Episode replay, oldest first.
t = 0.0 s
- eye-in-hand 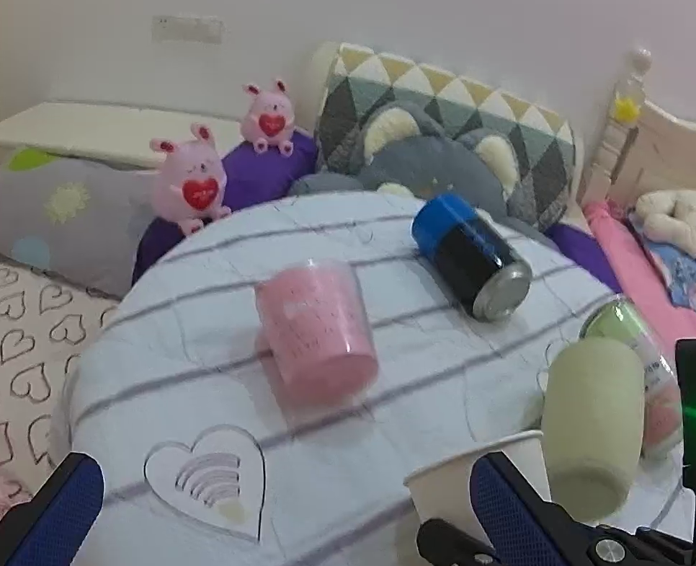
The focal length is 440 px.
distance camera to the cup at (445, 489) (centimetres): 17.5
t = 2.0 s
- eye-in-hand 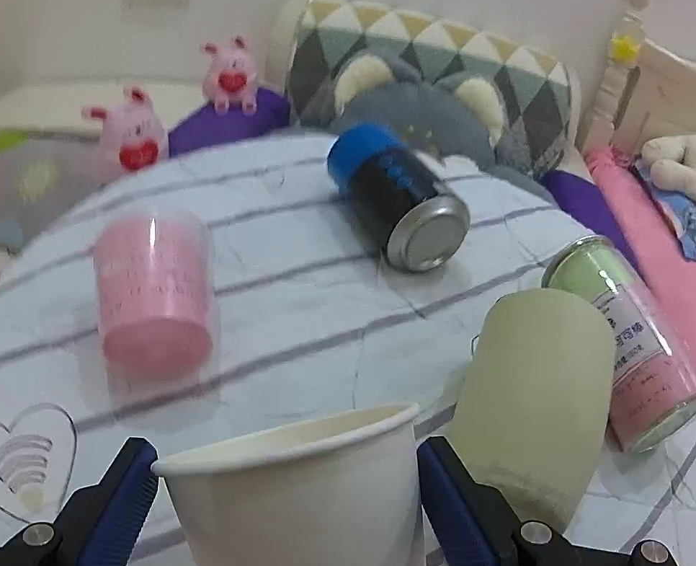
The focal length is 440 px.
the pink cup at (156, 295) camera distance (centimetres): 18.2
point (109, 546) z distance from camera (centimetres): 6.8
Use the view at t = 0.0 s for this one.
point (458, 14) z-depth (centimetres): 101.1
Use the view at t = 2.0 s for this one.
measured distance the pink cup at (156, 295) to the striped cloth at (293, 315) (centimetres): 9.0
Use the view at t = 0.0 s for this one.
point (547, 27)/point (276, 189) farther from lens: point (547, 27)
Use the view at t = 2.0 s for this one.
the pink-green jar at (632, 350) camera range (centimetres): 21.3
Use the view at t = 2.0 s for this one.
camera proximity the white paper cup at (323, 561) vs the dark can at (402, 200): white paper cup
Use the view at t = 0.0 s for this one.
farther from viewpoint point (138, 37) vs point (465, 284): point (138, 37)
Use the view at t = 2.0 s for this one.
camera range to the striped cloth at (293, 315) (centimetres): 25.3
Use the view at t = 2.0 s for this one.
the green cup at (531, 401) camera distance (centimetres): 16.1
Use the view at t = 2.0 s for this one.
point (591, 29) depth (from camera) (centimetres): 88.8
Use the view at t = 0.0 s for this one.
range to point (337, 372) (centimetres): 23.9
